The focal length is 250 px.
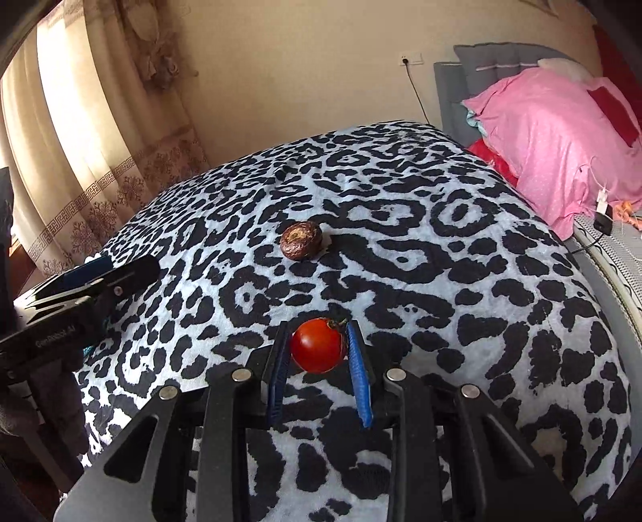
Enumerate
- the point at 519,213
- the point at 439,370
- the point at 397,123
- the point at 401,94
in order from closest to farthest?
the point at 439,370
the point at 519,213
the point at 397,123
the point at 401,94

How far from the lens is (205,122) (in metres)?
1.400

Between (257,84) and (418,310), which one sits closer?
(418,310)

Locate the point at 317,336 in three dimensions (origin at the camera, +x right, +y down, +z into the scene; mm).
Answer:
(-1, 32, 107)

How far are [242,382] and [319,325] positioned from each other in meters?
0.049

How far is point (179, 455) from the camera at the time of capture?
45 millimetres

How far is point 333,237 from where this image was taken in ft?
0.784

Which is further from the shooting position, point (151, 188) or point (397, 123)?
point (151, 188)

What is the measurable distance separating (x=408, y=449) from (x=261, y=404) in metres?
0.045

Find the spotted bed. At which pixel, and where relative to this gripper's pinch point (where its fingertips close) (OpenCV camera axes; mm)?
(441, 281), offset (92, -24, 41)

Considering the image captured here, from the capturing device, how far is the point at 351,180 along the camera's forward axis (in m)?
0.297

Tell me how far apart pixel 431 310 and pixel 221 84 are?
1789 millimetres

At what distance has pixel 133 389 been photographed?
16.7 cm

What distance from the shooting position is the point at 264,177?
399 millimetres

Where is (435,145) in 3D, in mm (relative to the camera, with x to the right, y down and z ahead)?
(184, -189, 327)

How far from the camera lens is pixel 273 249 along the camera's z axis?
0.251 metres

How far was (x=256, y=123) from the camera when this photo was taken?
1.446m

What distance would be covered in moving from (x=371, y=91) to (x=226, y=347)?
1.673 m
